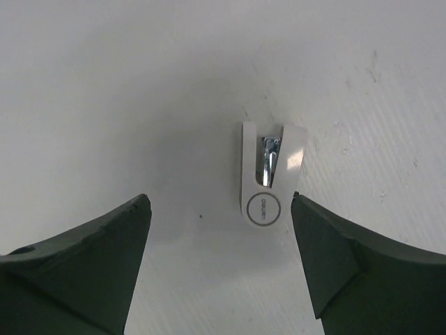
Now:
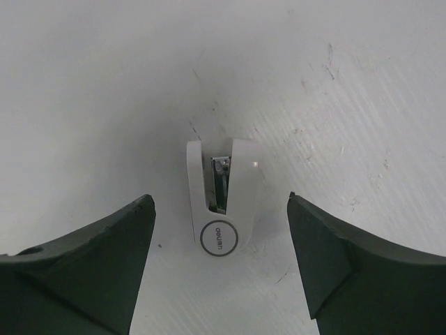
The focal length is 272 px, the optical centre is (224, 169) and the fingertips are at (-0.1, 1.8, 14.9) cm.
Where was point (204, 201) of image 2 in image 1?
[254, 173]
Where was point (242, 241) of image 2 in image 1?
[284, 213]
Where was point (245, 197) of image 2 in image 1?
[290, 175]
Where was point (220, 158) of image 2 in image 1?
[272, 138]
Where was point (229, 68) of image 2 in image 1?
[283, 63]
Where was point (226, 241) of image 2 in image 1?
[269, 212]
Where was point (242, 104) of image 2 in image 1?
[291, 95]
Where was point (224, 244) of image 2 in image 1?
[267, 215]
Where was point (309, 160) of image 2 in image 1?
[346, 152]
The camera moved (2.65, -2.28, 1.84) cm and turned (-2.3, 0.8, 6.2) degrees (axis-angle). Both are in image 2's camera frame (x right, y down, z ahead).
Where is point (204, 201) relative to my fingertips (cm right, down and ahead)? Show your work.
Match in image 1: (254, 173)
Lens distortion: small
With the camera's turn undone = (254, 173) rotated by (2.3, -0.8, -6.2) degrees = (250, 159)
Shift in x = 250 - 204 = 46 px
Pixels from centre = 250 - 224 = 26 px
Depth = (focal length × move right - pixels from centre × move ahead) / shift = (272 × 2.65 - 26 × 1.84) / 46 = (720.8 - 47.84) / 46 = 672.96 / 46 = 14.6 cm
Right of the camera = (x - centre x) × depth / focal length = (204 - 224) × 14.6 / 272 = -1.1 cm
Down from the camera = (y - centre y) × depth / focal length = (201 - 169) × 14.6 / 272 = 1.7 cm
From the fingertips = (right, down, depth) - fingertips = (-1.1, 1.7, 14.6) - (-0.1, 1.8, 14.9) = (-1.0, -0.1, -0.3) cm
Is that point where the fingertips would close? yes
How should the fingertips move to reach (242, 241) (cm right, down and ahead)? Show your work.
Match in image 1: (284, 213)
Lens distortion: small
With the camera's turn undone = (284, 213) rotated by (2.3, -0.8, -6.2) degrees = (284, 195)
Shift in y = 195 - 241 = -46 px
Pixels from centre = 195 - 169 = 26 px
Depth = (focal length × move down - pixels from centre × move ahead) / shift = (272 × (-2.28) - 26 × 1.84) / (-46) = (-620.16 - 47.84) / (-46) = -668 / (-46) = 14.5 cm
Right of the camera = (x - centre x) × depth / focal length = (242 - 224) × 14.5 / 272 = 1.0 cm
Down from the camera = (y - centre y) × depth / focal length = (241 - 169) × 14.5 / 272 = 3.8 cm
From the fingertips = (right, down, depth) - fingertips = (1.0, 3.8, 14.5) - (-0.1, 1.8, 14.9) = (1.1, 2.0, -0.4) cm
Is that point where the fingertips would close? yes
